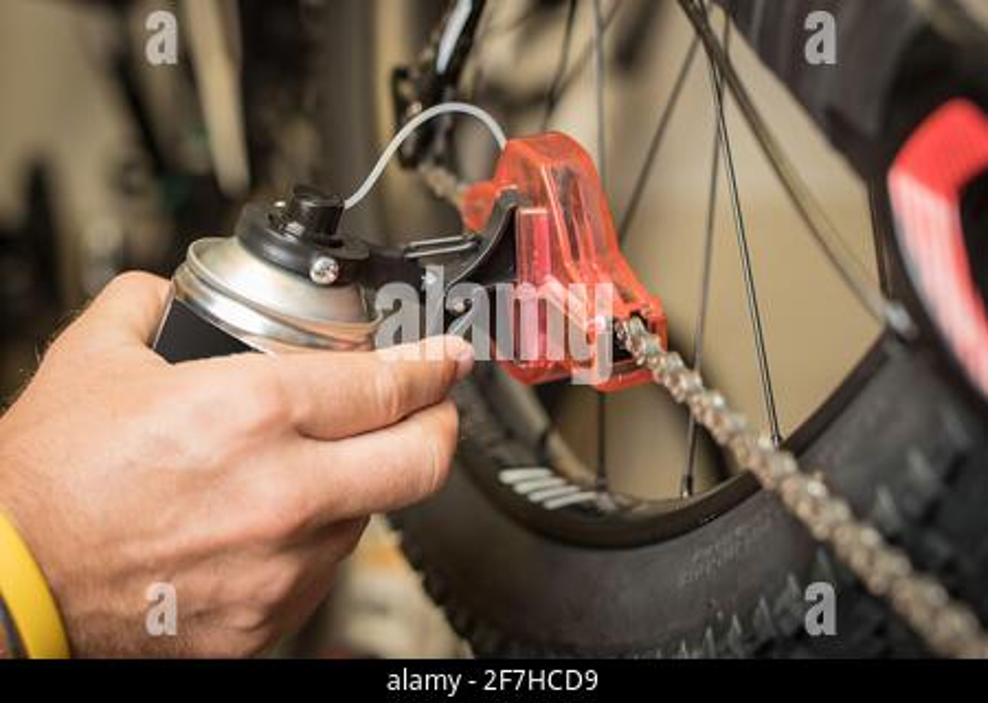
### Which object has the greater depth, the red object in background near 565,266 or the spoke near 705,286?
the spoke

### Estimate the real-world distance between the spot at 306,201 and the metal canister near 271,286. No need to be exact.
0.03 metres

### What's farther from the viewpoint: the metal canister or the spot at 960,504?
the metal canister

### Depth of the black nozzle from the viewer? No need to be exact.
0.54 metres

### Compute the depth of the spot at 306,201 in camera coordinates. No need to be exact.
0.54 metres

### At what distance from the camera does the spot at 295,211 appear? No need to be exact.
0.54 metres

### The black nozzle near 310,214 is how far from the spoke near 705,286? No need to be exact.
0.20 metres

### Estimate how far the red object in background near 565,266 lies from the spot at 960,504 in the physical scene. No need to be exact.
0.15 metres

